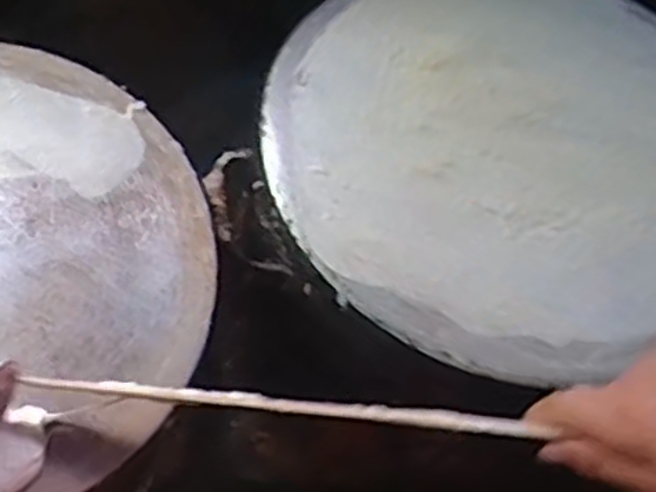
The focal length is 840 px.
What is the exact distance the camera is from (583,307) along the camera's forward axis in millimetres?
657

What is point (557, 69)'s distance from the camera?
2.388ft

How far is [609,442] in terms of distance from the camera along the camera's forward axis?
530 millimetres

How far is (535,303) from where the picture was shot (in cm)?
64.3

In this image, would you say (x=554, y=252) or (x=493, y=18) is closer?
(x=554, y=252)

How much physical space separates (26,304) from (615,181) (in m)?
0.444

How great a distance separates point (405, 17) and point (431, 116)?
3.89 inches

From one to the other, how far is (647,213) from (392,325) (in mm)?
214

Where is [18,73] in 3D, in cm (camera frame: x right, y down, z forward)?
(-24.6, -13.8, 63.5)

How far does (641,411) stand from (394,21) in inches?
14.26

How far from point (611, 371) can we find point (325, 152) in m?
0.249

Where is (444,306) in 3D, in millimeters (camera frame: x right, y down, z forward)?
(75, 42, 628)

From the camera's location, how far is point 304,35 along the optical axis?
2.358ft

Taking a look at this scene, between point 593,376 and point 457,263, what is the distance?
11.5cm

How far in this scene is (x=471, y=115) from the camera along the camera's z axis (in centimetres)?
69.0

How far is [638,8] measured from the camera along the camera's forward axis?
79.5cm

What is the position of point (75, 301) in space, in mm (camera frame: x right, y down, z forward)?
(-174, 39, 558)

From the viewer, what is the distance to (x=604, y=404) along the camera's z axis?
53.3 cm

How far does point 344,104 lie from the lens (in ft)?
2.249
